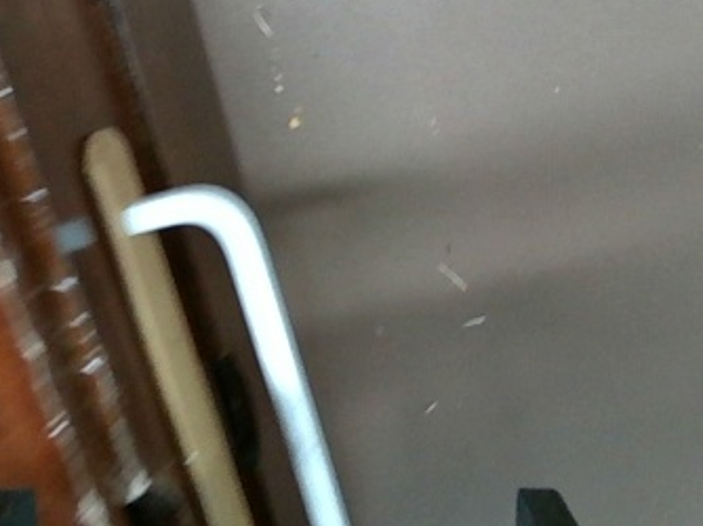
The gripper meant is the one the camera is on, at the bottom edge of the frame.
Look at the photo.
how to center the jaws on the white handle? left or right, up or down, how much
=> 2.1 centimetres left, 5.6 centimetres up
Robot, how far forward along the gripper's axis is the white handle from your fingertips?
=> about 5.4 centimetres
